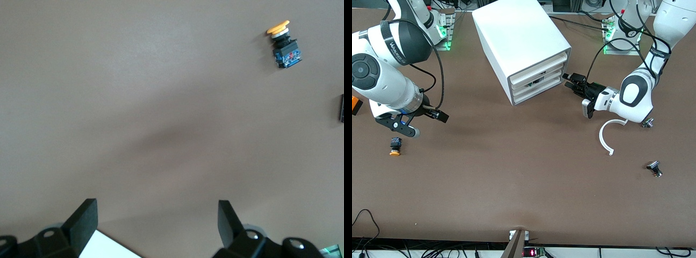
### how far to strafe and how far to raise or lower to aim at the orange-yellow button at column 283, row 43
220 millimetres right; 195 millimetres up

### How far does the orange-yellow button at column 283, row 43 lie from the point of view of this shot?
387 millimetres

